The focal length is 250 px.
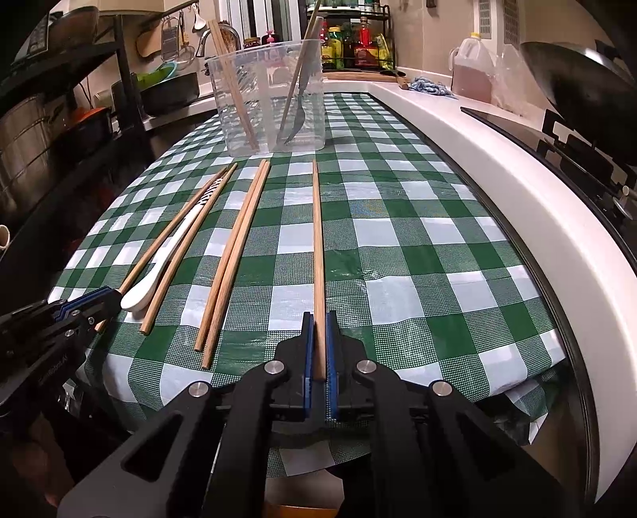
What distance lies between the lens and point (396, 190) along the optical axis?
0.22 meters

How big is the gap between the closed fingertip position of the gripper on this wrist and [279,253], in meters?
0.07

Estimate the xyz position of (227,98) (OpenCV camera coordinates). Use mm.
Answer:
(-119, -213, 254)

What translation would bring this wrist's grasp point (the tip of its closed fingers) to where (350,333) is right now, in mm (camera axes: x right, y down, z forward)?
(16, 2, -3)

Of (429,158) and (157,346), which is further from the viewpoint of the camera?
(429,158)

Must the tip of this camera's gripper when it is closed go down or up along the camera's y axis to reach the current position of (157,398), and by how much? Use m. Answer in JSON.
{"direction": "down", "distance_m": 0.039}

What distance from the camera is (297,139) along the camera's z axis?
296mm

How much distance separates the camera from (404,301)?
136 millimetres

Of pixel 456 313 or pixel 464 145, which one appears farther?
pixel 464 145

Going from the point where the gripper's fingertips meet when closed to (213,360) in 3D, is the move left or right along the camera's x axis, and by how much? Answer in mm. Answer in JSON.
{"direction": "left", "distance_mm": 58}

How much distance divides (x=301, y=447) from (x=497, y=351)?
0.12 m

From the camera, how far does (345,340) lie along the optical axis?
9.6cm

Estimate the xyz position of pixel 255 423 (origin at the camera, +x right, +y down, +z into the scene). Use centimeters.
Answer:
(-1.6, 4.3, 5.3)

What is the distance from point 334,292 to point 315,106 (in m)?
0.24

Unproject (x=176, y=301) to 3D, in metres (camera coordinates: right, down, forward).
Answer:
(-0.095, 0.027, 0.143)

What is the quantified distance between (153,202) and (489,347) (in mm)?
355

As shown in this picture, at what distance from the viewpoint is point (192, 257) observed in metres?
0.17

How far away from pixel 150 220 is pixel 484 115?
0.51 metres

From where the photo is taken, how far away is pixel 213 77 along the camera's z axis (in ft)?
0.75

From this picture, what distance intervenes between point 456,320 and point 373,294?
5.3 centimetres

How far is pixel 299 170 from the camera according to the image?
0.26 meters

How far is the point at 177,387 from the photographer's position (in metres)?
0.10

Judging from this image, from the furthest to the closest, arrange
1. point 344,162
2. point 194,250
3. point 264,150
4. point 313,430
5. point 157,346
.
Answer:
point 264,150, point 344,162, point 194,250, point 157,346, point 313,430

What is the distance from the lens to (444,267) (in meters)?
0.15

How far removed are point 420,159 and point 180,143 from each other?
1.590 ft

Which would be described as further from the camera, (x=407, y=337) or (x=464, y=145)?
(x=464, y=145)

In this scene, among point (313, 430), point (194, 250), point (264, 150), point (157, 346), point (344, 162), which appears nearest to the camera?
point (313, 430)
